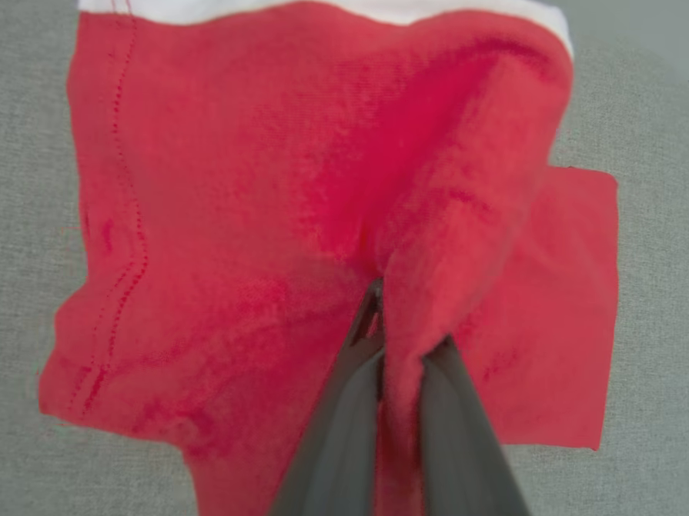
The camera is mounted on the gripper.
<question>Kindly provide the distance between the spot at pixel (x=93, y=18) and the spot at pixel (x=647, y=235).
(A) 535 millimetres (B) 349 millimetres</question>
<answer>(B) 349 millimetres</answer>
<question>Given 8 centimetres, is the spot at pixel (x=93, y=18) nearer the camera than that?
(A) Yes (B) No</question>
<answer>(B) No</answer>
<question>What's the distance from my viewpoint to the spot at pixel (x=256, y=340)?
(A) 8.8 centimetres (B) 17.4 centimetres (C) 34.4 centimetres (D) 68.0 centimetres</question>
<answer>(B) 17.4 centimetres</answer>
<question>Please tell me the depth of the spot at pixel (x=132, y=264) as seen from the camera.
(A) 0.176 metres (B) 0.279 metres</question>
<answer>(A) 0.176 metres</answer>
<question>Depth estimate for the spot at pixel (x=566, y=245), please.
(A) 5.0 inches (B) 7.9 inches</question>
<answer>(B) 7.9 inches</answer>
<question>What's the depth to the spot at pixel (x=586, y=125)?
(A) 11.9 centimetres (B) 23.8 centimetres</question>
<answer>(B) 23.8 centimetres</answer>
